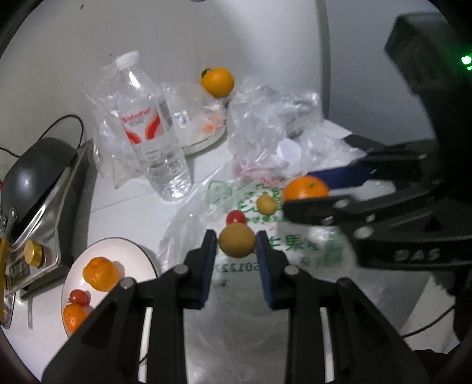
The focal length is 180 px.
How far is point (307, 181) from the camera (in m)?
0.129
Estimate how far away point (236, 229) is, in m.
0.117
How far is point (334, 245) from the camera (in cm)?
18.2
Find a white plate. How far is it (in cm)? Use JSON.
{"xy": [130, 259], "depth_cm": 18.8}
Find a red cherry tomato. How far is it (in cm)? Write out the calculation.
Position in the image: (235, 216)
Endpoints: (226, 217), (245, 216)
Size in the image = √((245 - 226)² + (217 - 216)²) = 19 px
Physical size ≈ 2.2 cm
Depth = focal length · physical size / size in the image = 180 · 2.2 / 19 = 20.8 cm
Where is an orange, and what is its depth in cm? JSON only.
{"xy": [307, 187], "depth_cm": 12.5}
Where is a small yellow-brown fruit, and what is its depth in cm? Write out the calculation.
Position in the image: (236, 239)
Endpoints: (224, 228), (250, 253)
Size in the image = √((250 - 224)² + (253 - 228)²) = 36 px
Physical size ≈ 2.4 cm
Depth = focal length · physical size / size in the image = 180 · 2.4 / 36 = 12.0 cm
